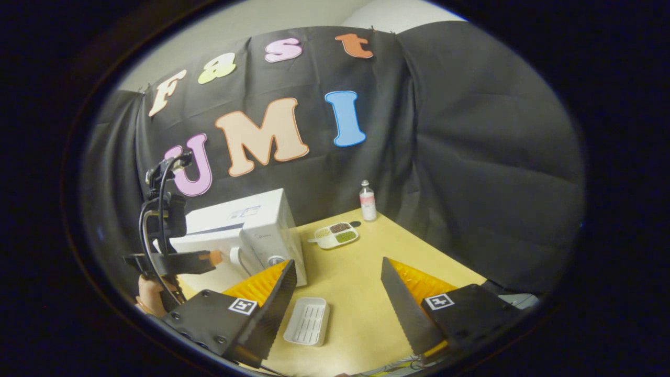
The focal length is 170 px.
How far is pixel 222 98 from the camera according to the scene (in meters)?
0.508

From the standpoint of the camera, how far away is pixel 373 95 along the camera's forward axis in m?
0.677

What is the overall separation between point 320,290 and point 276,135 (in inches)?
25.57

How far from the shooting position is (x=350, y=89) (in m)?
0.637

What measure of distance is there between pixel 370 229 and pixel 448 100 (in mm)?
783

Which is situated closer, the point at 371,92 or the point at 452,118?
the point at 452,118

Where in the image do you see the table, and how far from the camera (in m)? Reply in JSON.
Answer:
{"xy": [366, 283], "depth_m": 0.385}

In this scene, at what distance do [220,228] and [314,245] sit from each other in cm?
37.3

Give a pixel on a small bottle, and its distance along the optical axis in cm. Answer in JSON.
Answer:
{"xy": [367, 201], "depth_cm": 67.1}

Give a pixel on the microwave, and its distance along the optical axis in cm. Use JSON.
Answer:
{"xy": [251, 230], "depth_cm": 31.0}

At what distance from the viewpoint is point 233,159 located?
0.608m

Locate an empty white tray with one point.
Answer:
[306, 321]

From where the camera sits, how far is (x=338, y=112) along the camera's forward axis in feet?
2.176

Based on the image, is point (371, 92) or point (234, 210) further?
point (371, 92)

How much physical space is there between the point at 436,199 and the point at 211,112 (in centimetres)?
127.5

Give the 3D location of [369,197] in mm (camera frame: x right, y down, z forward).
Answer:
(138, 16, 666)

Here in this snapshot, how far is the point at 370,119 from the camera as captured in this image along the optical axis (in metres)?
0.717

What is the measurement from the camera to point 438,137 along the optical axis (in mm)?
691

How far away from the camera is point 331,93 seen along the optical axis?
0.619m

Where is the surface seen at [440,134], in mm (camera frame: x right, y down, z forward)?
(530, -337, 670)

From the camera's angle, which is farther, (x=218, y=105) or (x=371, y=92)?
(x=371, y=92)
